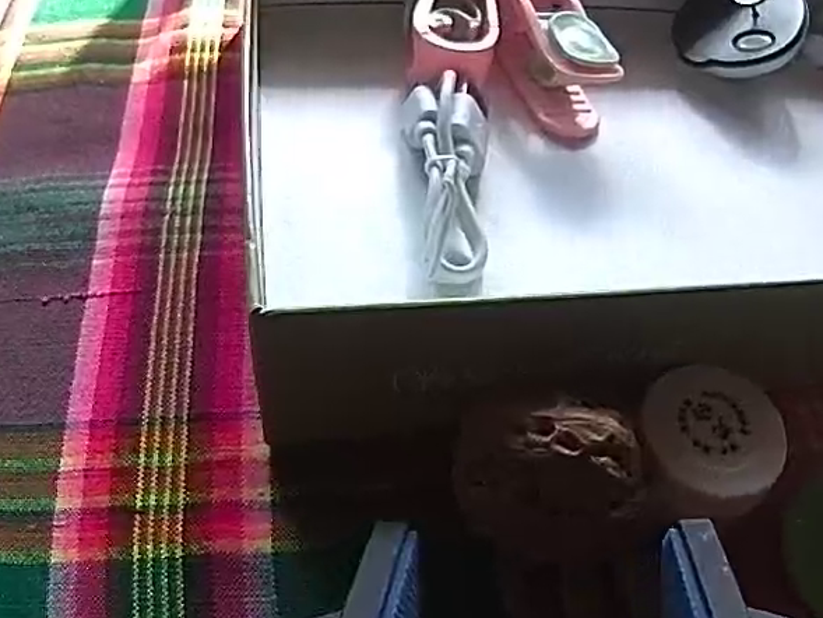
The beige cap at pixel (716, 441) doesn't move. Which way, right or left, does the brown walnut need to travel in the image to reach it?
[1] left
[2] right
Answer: 2
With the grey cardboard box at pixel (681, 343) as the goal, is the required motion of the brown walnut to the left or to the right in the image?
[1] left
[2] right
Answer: 2
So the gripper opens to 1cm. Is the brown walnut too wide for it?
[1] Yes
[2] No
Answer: 1
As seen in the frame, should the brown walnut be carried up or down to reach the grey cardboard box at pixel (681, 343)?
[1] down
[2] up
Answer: 2
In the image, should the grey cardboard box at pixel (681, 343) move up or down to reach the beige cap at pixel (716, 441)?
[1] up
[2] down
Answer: 2
